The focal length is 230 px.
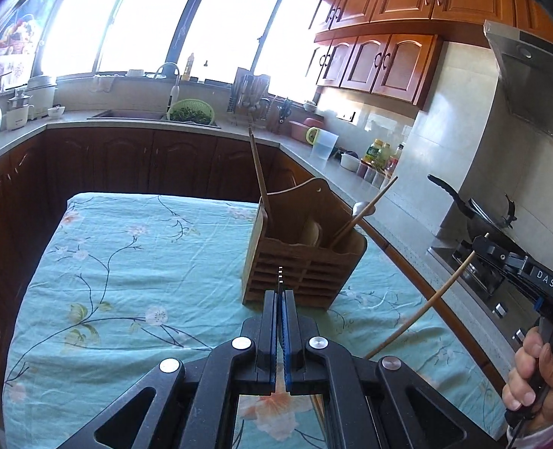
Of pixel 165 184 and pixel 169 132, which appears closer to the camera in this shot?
pixel 169 132

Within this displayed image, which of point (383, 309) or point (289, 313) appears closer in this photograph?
point (289, 313)

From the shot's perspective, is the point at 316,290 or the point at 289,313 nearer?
the point at 289,313

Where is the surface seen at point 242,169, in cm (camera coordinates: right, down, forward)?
(-19.7, -32.2, 132.5)

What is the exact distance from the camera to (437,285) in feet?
1.492

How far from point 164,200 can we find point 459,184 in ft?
3.136

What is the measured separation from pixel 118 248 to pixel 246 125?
140.9 cm

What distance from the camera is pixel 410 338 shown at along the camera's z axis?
13.08 inches

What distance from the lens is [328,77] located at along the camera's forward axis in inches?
53.11

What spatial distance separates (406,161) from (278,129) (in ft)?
3.305

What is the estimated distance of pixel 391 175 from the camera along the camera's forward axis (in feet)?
3.451

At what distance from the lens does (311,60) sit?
1527mm

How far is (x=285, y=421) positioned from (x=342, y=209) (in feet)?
0.951

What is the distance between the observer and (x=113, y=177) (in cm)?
103.7

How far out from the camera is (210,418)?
0.142ft

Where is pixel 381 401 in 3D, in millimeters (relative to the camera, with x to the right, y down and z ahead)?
(34, 58, 54)

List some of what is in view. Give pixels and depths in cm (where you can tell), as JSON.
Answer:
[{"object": "black-handled pan", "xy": [461, 201], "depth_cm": 55.6}, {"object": "fork", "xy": [280, 276]}, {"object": "brown wooden utensil holder", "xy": [302, 267], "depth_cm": 29.7}, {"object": "single wooden chopstick", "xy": [420, 312]}, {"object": "green colander", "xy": [192, 111], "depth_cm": 127.9}]

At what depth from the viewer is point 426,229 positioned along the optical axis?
30.40 inches
